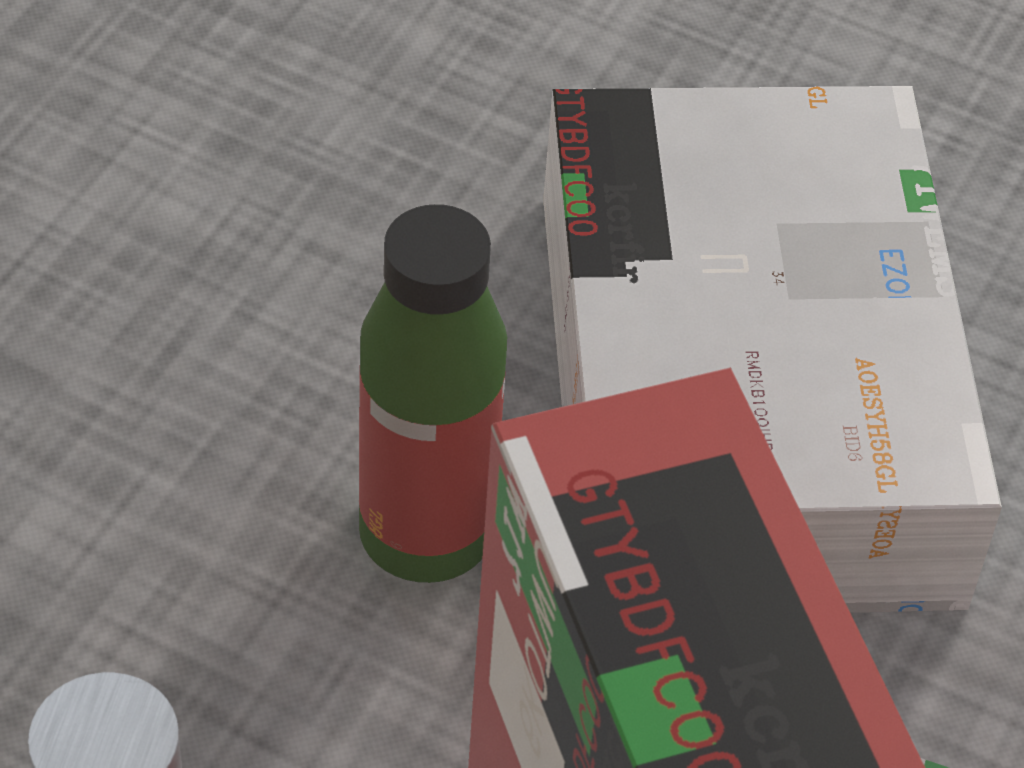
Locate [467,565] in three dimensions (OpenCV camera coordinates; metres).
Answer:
(-0.014, 0.057, 0.848)

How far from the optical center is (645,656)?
0.581 meters

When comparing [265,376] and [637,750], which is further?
[265,376]

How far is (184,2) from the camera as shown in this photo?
1.004 m

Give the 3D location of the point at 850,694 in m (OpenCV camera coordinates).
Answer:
(0.073, 0.067, 0.578)

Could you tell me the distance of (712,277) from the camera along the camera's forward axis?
856mm

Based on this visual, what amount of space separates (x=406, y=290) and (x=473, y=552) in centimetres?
12.5

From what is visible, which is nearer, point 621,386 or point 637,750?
point 637,750

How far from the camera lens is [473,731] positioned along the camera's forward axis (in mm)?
723

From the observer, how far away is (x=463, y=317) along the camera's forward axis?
760 millimetres

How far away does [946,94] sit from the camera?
0.993 m

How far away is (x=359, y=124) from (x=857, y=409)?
9.40 inches

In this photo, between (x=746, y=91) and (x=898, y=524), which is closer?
(x=898, y=524)

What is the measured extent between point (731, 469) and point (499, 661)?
0.303 feet

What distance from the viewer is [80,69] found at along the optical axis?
0.980 meters

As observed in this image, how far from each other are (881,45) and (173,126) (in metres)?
0.266

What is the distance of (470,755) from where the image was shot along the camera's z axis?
2.411ft

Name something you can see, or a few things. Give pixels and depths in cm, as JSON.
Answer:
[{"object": "box", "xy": [787, 299], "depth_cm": 85.2}]
